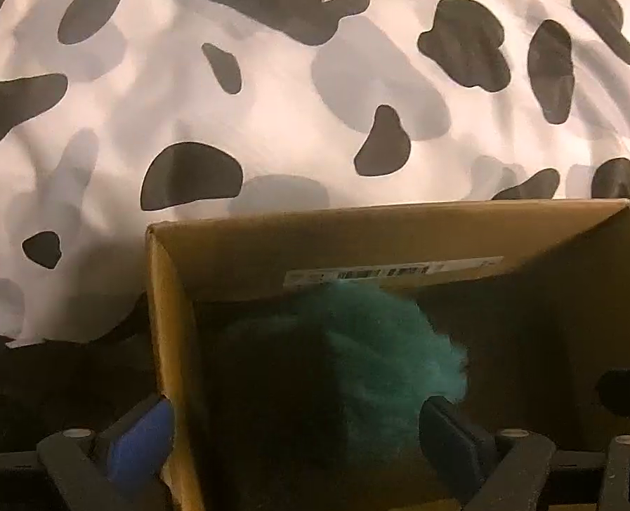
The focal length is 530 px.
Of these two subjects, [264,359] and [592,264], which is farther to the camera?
[592,264]

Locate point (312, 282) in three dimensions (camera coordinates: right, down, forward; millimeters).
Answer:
(-1, 14, 272)

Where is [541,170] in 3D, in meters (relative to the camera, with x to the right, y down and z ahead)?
(0.143, -0.055, 0.308)

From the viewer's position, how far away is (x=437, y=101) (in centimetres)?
28.5

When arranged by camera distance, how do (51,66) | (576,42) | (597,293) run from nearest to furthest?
(51,66), (597,293), (576,42)

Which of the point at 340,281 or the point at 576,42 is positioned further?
the point at 576,42

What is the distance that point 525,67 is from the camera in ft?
1.00

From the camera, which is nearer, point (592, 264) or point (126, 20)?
point (126, 20)

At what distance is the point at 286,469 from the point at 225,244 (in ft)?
0.39

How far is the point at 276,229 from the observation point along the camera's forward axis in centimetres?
22.2

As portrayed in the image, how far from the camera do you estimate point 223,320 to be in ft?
0.90

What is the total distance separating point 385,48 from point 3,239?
23.5 cm

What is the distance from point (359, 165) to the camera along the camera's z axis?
10.65 inches

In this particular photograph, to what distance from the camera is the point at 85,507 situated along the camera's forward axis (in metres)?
0.07

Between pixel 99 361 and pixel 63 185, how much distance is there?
11.9 centimetres

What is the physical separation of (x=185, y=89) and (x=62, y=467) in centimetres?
20.7

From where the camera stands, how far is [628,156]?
0.32 meters

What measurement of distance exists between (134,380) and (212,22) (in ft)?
0.70

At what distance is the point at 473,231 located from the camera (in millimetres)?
257

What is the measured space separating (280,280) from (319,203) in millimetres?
43

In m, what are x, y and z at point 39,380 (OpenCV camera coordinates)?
(-0.175, 0.077, 0.293)

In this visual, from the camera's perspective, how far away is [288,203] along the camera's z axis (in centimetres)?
26.0

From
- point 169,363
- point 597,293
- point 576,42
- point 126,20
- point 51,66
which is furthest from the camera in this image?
point 576,42
